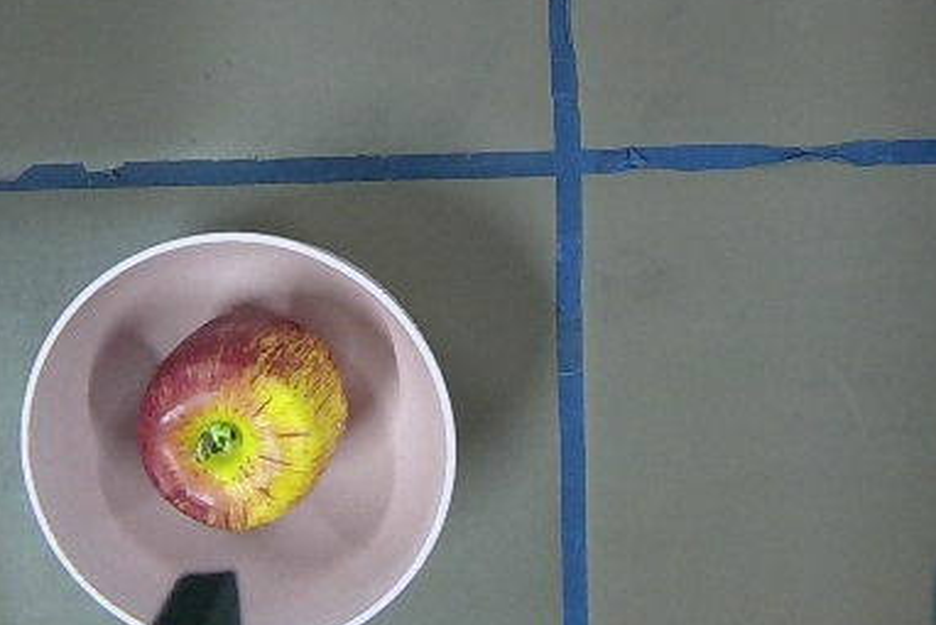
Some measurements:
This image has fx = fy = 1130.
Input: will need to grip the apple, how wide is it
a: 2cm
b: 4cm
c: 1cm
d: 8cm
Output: d
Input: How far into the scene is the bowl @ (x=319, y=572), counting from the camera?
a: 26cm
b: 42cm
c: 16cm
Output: b
